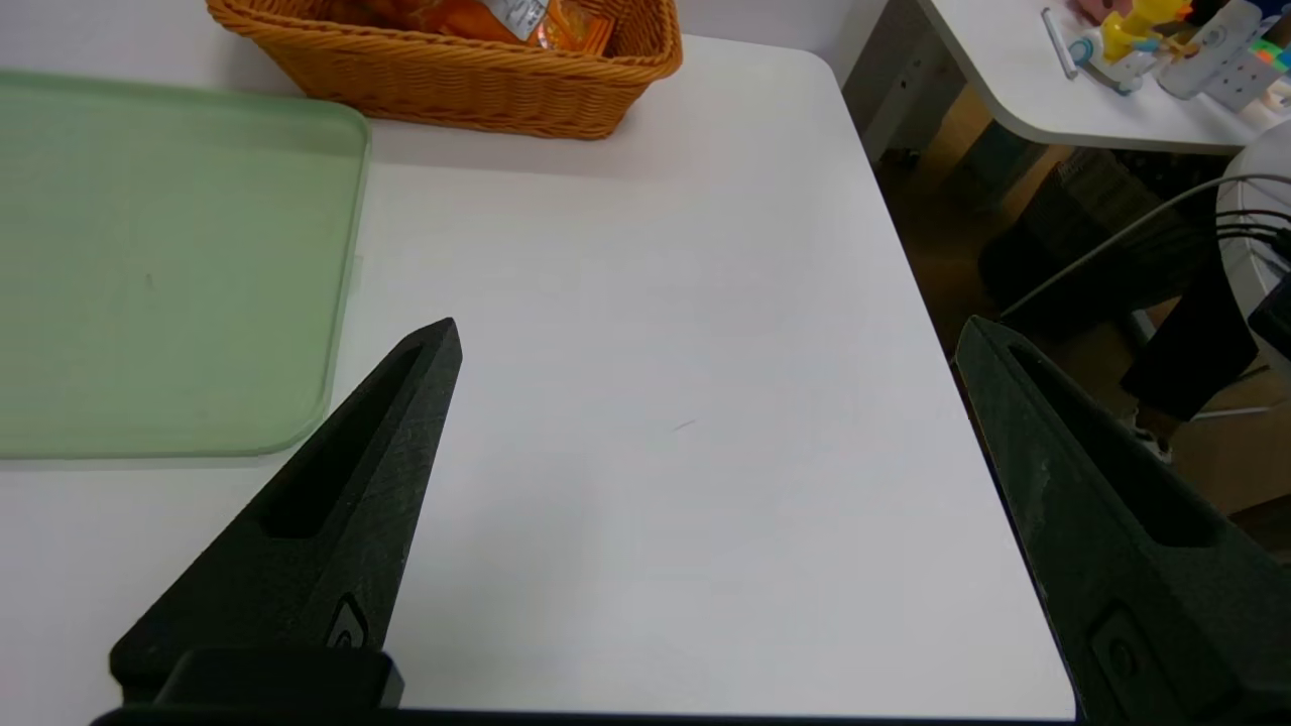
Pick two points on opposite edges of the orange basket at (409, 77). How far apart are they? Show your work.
Actual size ≈ 25.5 cm
Opposite edges: (282, 69), (676, 69)
Size in the image = 676 − 282 = 394 px
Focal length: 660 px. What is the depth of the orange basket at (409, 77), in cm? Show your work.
Depth = focal length × actual size / size in the image = 660 × 25.5 / 394 = 42.7 cm
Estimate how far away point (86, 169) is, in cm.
39.5
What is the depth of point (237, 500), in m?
0.320
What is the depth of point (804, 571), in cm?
36.1
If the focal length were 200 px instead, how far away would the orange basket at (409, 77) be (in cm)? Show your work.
Depth = focal length × actual size / size in the image = 200 × 25.5 / 394 = 12.9 cm
